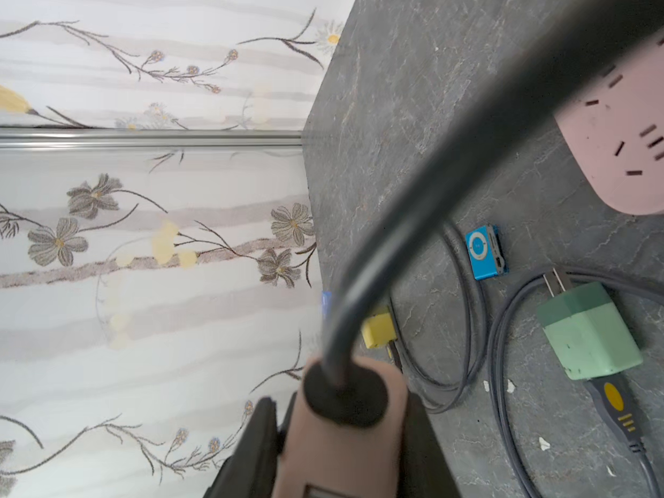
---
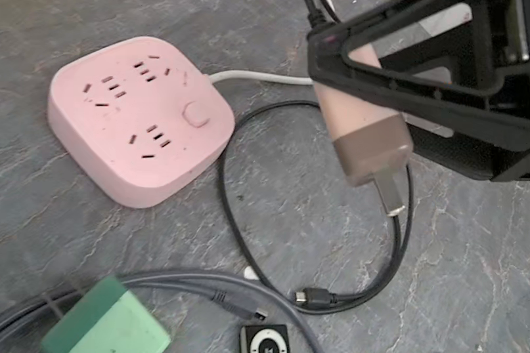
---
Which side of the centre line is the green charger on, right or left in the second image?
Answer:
left
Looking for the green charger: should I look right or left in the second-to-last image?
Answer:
right
